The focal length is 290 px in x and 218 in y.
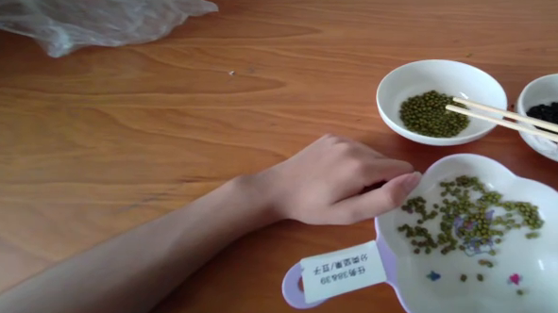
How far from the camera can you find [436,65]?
239 mm

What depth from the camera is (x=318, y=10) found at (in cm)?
39.9

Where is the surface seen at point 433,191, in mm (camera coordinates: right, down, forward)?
(127, 45, 242)

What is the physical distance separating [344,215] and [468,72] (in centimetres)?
19.8

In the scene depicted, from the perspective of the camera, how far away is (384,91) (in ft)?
0.824

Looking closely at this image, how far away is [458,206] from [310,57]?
0.932 feet

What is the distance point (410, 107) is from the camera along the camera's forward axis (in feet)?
0.900

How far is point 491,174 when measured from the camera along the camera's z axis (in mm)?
216

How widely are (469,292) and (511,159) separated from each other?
14.6 centimetres

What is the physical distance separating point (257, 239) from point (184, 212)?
6.1 cm

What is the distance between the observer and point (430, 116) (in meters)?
0.264

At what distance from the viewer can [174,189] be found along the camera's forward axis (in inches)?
13.09

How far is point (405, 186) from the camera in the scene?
21.0cm

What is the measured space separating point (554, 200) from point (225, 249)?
0.834 ft

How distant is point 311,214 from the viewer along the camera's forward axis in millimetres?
238

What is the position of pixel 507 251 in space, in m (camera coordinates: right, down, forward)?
(0.169, 0.101, 0.209)

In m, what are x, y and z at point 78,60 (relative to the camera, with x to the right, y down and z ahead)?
(-0.250, -0.172, 0.469)
